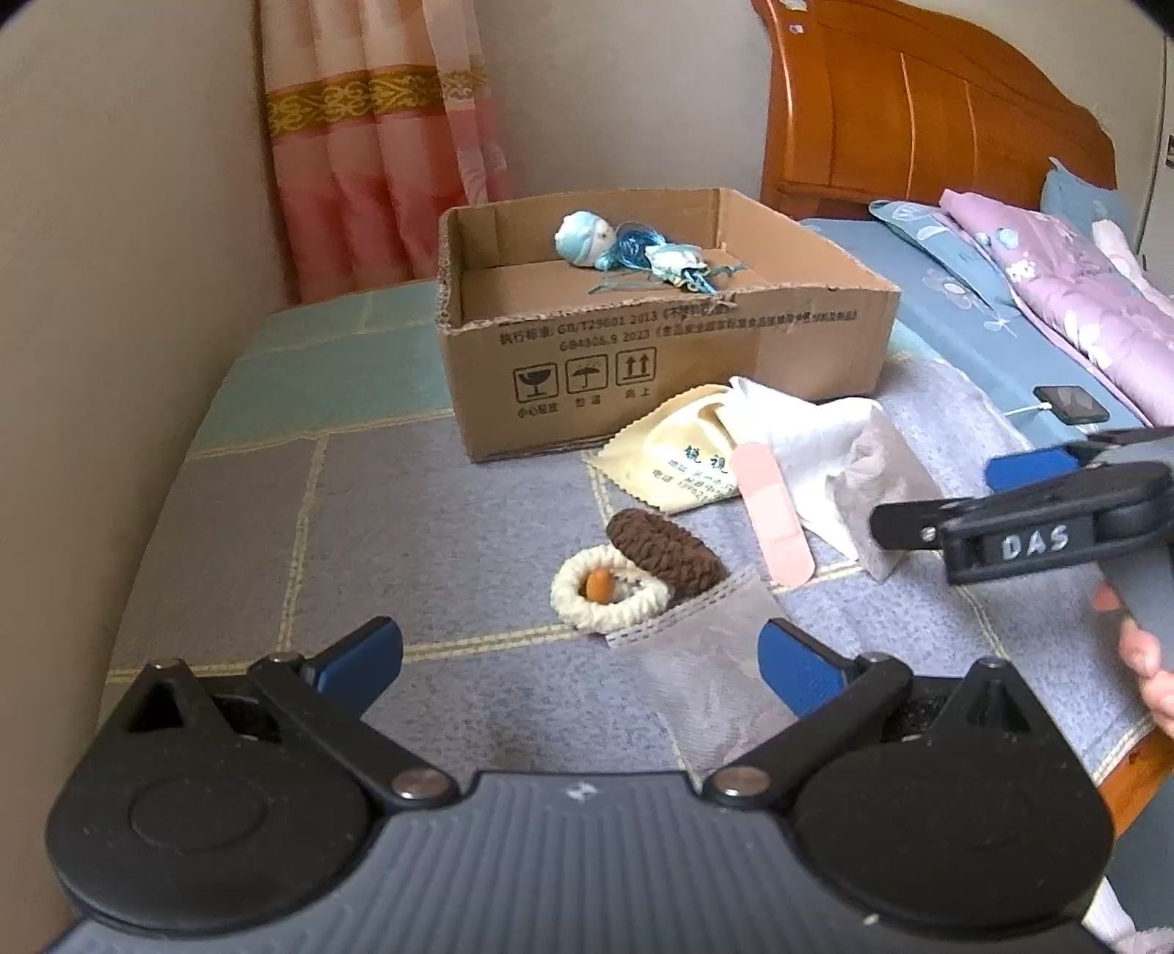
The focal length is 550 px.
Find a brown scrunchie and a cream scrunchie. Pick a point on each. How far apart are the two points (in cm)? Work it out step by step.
Brown scrunchie: at (662, 548), depth ≈ 19.7 cm
Cream scrunchie: at (646, 597), depth ≈ 19.6 cm
Difference in the image plane ≈ 1.9 cm
Depth difference = 19.7 - 19.6 = 0.1 cm
Distance = √(difference in the image plane² + depth difference²) = √(1.9² + 0.1²) = 1.9 cm
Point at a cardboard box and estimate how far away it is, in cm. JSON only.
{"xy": [548, 365], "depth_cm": 24.1}
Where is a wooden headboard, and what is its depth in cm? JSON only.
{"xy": [890, 100], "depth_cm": 83.6}
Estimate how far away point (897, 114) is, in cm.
85.5
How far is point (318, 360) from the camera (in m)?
0.356
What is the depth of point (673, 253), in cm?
38.3
